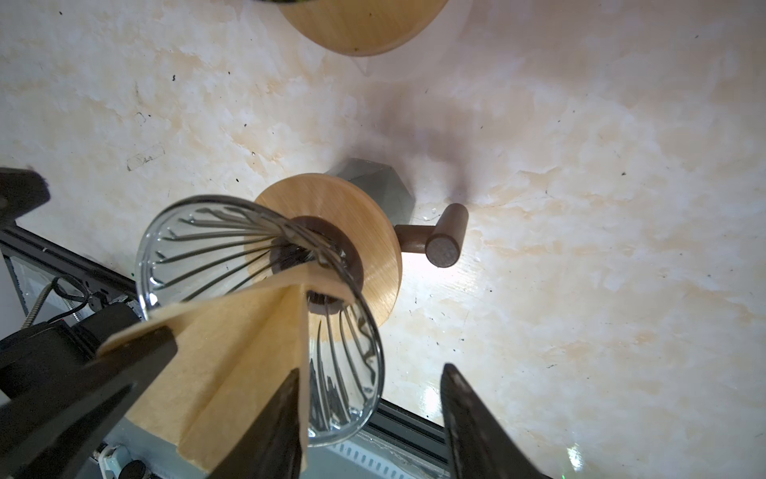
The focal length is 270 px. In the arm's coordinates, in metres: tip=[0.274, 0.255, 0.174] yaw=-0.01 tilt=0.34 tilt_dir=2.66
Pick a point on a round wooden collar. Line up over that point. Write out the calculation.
Round wooden collar: pixel (317, 195)
Spot straight below the gripper: (372, 372)
Error right in the image ≈ -0.045 m
Error up in the image ≈ 0.049 m
Image right, in the arm's axes = (cos(yaw), sin(yaw)) = (cos(-0.01), sin(-0.01)) = (1.000, -0.010)
Image up, in the arm's axes = (-sin(yaw), cos(yaw)) = (0.010, 1.000)
Move = error right * image right + error up * image up = -0.045 * (1.000, -0.010) + 0.049 * (0.010, 1.000) = (-0.045, 0.049) m
New position = tip + move = (0.274, 0.255) + (-0.045, 0.049) = (0.229, 0.304) m
Distance to move = sqrt((-0.045)^2 + 0.049^2) = 0.067 m
Lined up already (within 0.02 m)? 0.067 >= 0.02, so no
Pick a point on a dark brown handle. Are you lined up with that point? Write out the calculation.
Dark brown handle: pixel (437, 240)
Spot straight below the gripper: (372, 372)
Error right in the image ≈ 0.017 m
Error up in the image ≈ 0.025 m
Image right, in the arm's axes = (cos(yaw), sin(yaw)) = (cos(-0.01), sin(-0.01)) = (1.000, -0.010)
Image up, in the arm's axes = (-sin(yaw), cos(yaw)) = (0.010, 1.000)
Move = error right * image right + error up * image up = 0.017 * (1.000, -0.010) + 0.025 * (0.010, 1.000) = (0.017, 0.025) m
New position = tip + move = (0.274, 0.255) + (0.017, 0.025) = (0.291, 0.280) m
Distance to move = sqrt(0.017^2 + 0.025^2) = 0.030 m
Lined up (within 0.02 m)? 0.030 >= 0.02, so no
